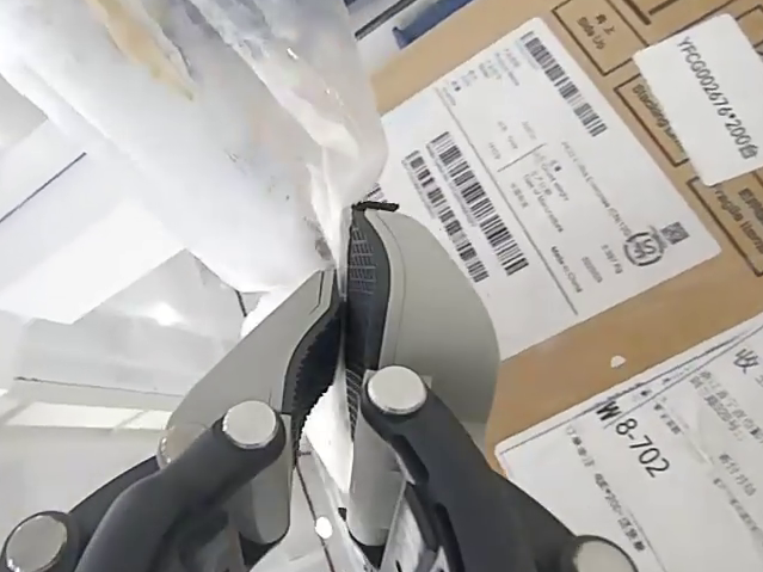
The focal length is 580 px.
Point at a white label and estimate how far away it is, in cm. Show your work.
Position in the image: (514, 157)
Endpoints: (446, 77), (615, 305)
Apparent size = √((615 − 446)² + (305 − 77)²) = 284 px
Real size ≈ 9.6 cm
Distance = focal length × real size / apparent size = 580 × 9.6 / 284 = 19.6 cm
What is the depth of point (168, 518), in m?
0.07
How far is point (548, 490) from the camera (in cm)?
16.6
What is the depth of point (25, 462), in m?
3.81
